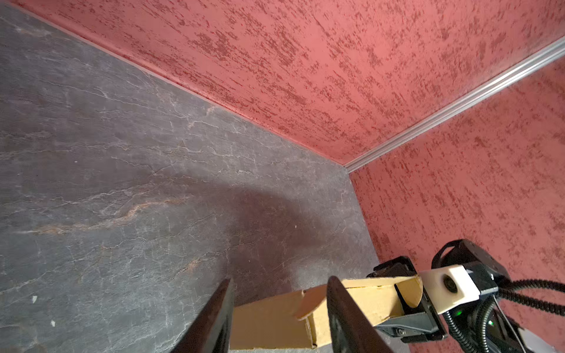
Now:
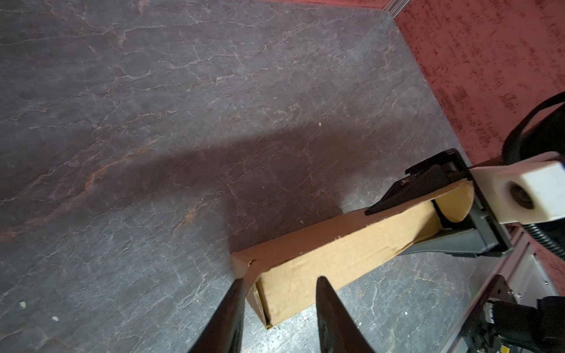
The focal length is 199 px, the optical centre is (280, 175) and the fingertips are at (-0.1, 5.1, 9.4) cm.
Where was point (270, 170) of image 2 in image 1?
[257, 249]
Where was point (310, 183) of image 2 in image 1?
[281, 270]
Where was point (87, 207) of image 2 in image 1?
[123, 229]
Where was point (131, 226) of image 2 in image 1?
[147, 258]
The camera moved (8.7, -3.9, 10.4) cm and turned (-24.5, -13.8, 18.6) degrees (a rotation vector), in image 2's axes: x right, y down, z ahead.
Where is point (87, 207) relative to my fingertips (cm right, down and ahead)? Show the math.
Match in image 1: (123, 229)
Lens distortion: small
With the camera's turn undone = (123, 229) rotated by (24.5, 13.8, -18.6) degrees = (203, 174)
Parallax in x = 203 - 87 = 116 px
Pixels from centre = 203 - 280 = -77 px
Depth = (focal length · move right - pixels from centre · move ahead) / parallax = (199 · 8.7 - (-77) · 10.4) / 116 = (1731.3 - (-800.8)) / 116 = 2532.1 / 116 = 21.8 cm
Right of the camera ≈ -21.1 cm
Down from the camera ≈ 3.3 cm
From the fingertips = (right, down, depth) - fingertips = (-21.1, 3.3, 21.8) - (-0.1, 5.1, 9.4) = (-21.0, -1.8, 12.4) cm
Between the fingers? no
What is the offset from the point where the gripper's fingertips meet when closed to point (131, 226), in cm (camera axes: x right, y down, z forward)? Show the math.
Match in image 1: (147, 258)
Lens distortion: small
With the camera's turn undone = (147, 258) rotated by (24.5, 13.8, -18.6) degrees = (230, 189)
Parallax in x = 230 - 131 = 99 px
Pixels from centre = 230 - 280 = -50 px
Depth = (focal length · move right - pixels from centre · move ahead) / parallax = (199 · 8.7 - (-50) · 10.4) / 99 = (1731.3 - (-520)) / 99 = 2251.3 / 99 = 22.7 cm
Right of the camera ≈ -17.0 cm
Down from the camera ≈ 5.5 cm
From the fingertips = (right, down, depth) - fingertips = (-17.0, 5.5, 22.7) - (-0.1, 5.1, 9.4) = (-16.9, 0.4, 13.3) cm
Between the fingers? no
